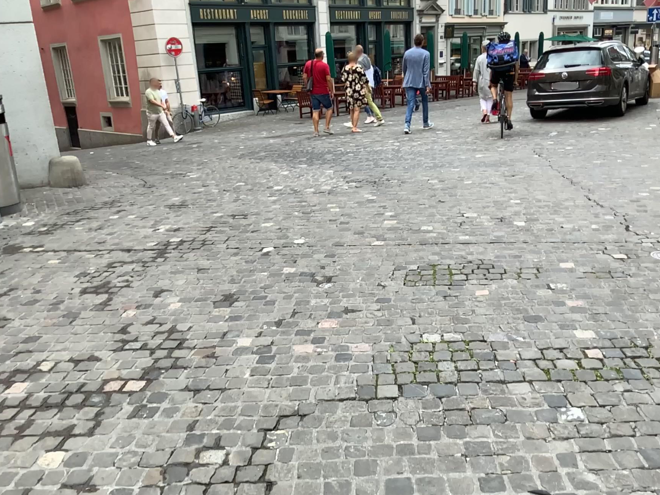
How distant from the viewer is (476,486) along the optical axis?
6.77 feet

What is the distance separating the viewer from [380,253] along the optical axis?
4.50m

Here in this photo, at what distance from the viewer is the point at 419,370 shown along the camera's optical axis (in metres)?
2.85

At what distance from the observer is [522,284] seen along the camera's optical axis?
3.72 meters

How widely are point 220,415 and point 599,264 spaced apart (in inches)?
106

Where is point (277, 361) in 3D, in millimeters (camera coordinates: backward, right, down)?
(-3038, -262, 570)

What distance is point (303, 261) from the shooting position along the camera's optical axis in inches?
175

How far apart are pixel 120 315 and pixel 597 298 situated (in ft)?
9.28

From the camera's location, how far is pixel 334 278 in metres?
4.07

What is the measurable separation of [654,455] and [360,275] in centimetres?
222

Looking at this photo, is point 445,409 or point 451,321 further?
point 451,321

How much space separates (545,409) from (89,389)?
208 centimetres

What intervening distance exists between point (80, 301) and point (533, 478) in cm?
308

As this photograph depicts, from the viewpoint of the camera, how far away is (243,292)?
3951 mm

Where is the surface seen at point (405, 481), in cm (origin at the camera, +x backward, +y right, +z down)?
(-212, 27, 82)

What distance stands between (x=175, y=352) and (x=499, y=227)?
2.88 m

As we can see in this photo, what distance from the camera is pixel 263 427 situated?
252 centimetres

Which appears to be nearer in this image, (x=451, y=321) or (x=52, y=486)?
(x=52, y=486)

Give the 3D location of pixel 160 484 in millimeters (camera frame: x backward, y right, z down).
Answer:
(-2232, -620, 866)

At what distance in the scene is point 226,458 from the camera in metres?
2.34
